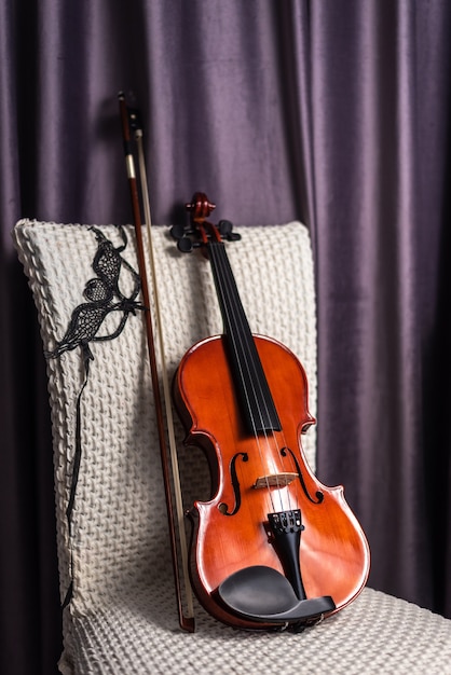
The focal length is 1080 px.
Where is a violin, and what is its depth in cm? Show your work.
Location: (257, 471)
Opposite edges: (195, 193), (296, 630)
Size in pixels = √((296 - 195)² + (630 - 193)²) = 449 px
Real size ≈ 55.3 cm
Distance from the camera = focal length · real size / size in pixels = 1080 · 55.3 / 449 = 133.0 cm
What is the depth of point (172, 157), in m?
1.64
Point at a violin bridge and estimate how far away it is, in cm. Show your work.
Location: (275, 480)
Opposite edges: (253, 485), (297, 476)
Size in pixels = √((297 - 253)² + (485 - 476)²) = 45 px
Real size ≈ 5.5 cm
Distance from the camera = focal length · real size / size in pixels = 1080 · 5.5 / 45 = 132.0 cm
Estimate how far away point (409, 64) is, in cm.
170.8
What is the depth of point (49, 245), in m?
1.43
